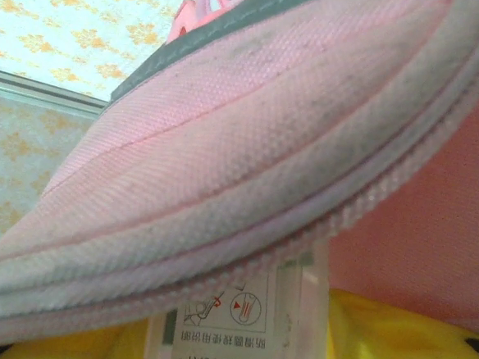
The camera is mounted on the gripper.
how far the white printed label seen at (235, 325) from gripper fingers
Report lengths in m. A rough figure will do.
Distance is 0.01 meters.

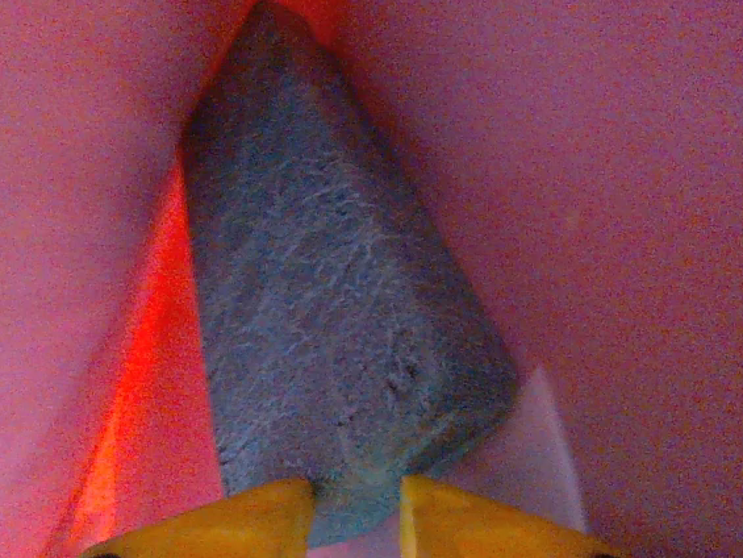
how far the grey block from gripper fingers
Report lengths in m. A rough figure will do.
Distance is 0.04 meters.

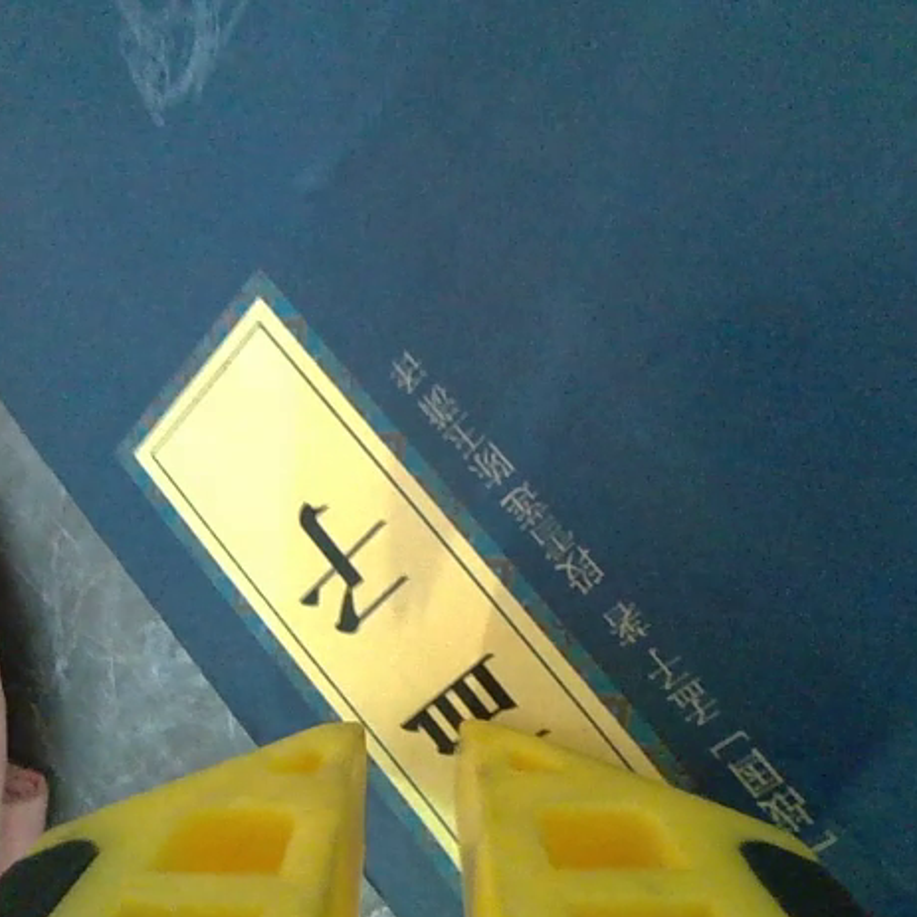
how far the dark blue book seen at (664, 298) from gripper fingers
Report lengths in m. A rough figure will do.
Distance is 0.06 meters.

